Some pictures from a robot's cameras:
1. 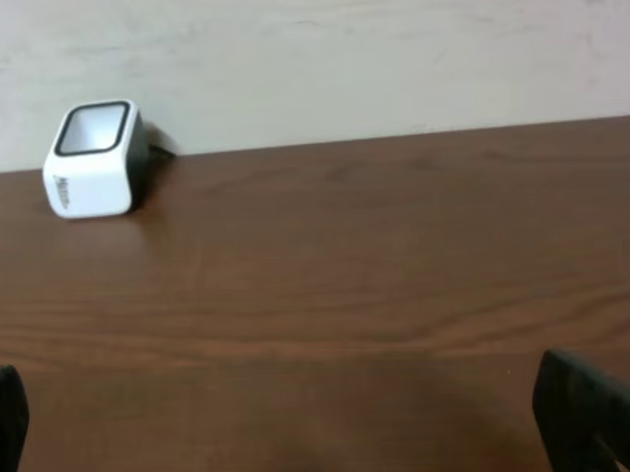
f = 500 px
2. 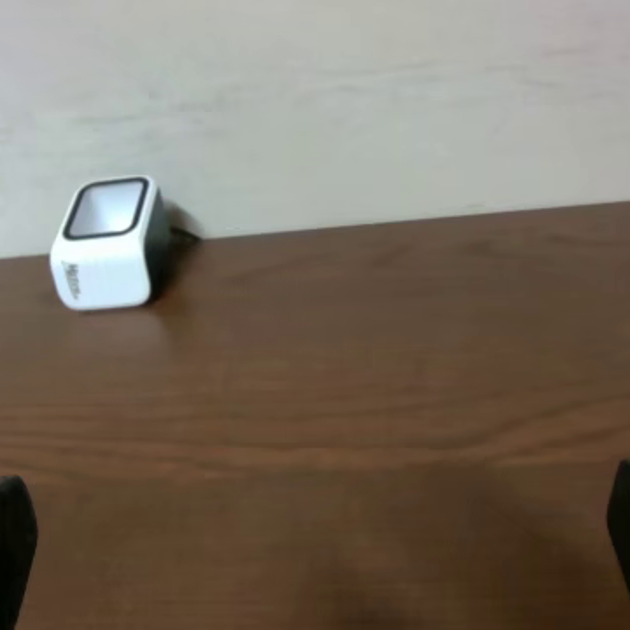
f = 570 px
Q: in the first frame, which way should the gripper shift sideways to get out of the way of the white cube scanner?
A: right
